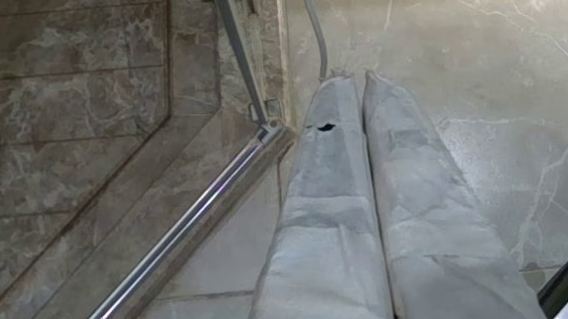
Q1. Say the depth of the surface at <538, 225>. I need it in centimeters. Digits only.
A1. 66.6

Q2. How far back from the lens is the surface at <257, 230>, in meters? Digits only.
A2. 0.671

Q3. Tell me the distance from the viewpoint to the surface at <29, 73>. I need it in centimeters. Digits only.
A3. 69.8

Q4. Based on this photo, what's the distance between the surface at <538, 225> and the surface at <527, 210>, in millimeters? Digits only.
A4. 19

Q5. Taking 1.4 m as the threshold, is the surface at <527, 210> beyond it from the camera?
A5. No.

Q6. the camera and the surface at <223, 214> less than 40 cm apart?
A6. No.

